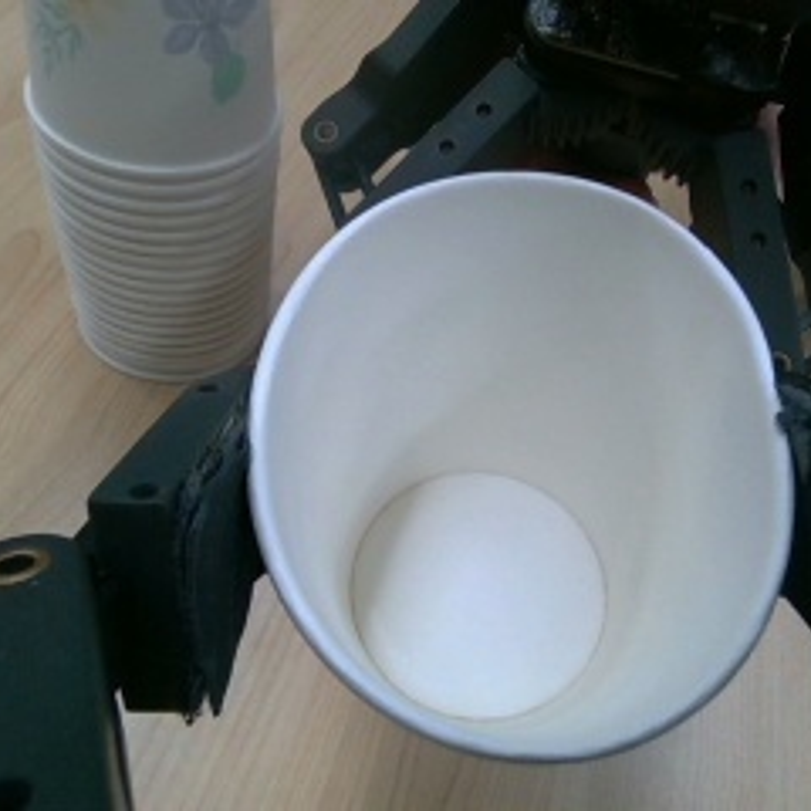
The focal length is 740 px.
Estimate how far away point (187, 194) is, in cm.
20.9
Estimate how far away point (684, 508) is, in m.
0.101
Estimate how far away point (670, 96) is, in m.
0.148
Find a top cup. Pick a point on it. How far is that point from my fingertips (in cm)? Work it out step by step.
Where the fingertips would meet: at (495, 454), depth ≈ 11.4 cm
Top cup: at (150, 69), depth ≈ 18.1 cm
Forward = object depth - fingertip depth = 18.1 - 11.4 = 6.7 cm
Right of the fingertips ≈ -8.0 cm
Down from the fingertips ≈ -9.1 cm
Distance = √(forward² + right² + down²) = √(6.7² + (-8.0)² + (-9.1)²) = 13.8 cm
